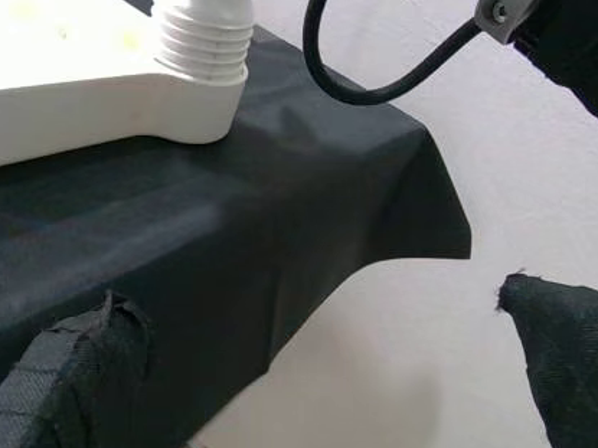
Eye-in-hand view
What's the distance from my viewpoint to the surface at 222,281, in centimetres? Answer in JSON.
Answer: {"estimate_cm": 27.7}
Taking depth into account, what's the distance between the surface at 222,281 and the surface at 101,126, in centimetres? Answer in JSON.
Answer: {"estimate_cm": 9.5}
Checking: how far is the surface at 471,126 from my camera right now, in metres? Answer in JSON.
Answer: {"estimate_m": 0.481}
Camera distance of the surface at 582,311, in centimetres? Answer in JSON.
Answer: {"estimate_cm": 8.7}
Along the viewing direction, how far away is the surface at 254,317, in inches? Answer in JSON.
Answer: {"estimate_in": 12.4}
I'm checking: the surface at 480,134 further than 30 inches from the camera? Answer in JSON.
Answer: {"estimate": false}
